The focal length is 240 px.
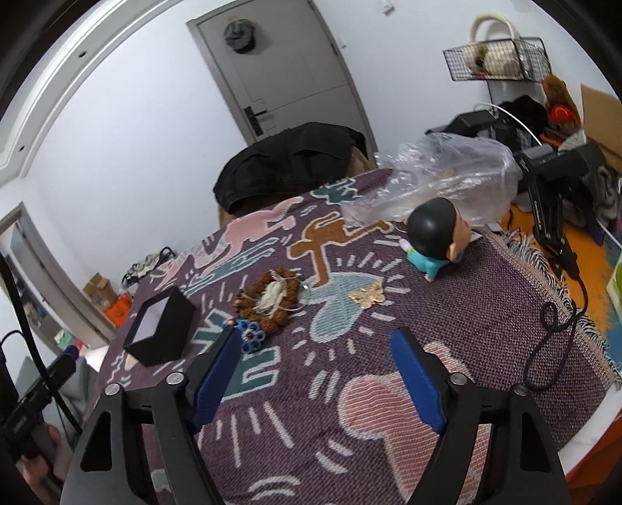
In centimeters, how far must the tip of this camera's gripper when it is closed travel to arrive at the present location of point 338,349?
11.9

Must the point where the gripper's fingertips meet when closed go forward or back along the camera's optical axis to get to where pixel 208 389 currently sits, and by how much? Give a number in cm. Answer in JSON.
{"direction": "back", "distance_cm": 6.0}

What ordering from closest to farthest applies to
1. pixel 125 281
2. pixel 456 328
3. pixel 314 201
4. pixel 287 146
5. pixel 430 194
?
1. pixel 456 328
2. pixel 430 194
3. pixel 314 201
4. pixel 287 146
5. pixel 125 281

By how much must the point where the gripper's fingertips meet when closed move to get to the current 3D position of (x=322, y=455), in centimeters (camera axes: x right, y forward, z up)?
(0.6, 2.6, -12.0)

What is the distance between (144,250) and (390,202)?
7.468ft

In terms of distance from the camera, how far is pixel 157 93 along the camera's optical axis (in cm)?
112.6

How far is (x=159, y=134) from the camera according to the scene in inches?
51.91

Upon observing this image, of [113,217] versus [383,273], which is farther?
[113,217]

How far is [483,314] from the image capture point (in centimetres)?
18.8

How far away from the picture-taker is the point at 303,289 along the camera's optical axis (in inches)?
12.90

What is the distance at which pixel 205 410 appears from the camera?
6.3cm

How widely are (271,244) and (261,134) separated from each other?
141.4 centimetres

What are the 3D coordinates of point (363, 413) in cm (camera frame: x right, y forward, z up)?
(4.1, 17.3, -12.4)

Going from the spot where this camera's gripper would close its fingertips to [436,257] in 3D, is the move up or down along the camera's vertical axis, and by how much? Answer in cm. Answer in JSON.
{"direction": "up", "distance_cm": 4.7}

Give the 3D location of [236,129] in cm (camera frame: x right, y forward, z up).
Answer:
(-56.2, 145.1, 98.8)

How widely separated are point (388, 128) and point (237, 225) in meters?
1.269

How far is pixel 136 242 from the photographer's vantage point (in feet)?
5.759

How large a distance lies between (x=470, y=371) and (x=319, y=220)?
0.370 meters

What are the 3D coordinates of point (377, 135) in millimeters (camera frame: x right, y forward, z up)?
(463, 1533, 971)

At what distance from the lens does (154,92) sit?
3.642ft

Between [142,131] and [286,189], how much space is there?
5.142 feet

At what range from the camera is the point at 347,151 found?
0.643 meters

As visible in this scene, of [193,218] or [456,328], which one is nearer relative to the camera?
[456,328]

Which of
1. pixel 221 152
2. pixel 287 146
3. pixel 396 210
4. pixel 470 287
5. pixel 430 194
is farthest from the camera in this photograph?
pixel 221 152

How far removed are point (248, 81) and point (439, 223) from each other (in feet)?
5.672

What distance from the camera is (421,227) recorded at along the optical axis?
8.42 inches

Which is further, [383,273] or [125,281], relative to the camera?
[125,281]
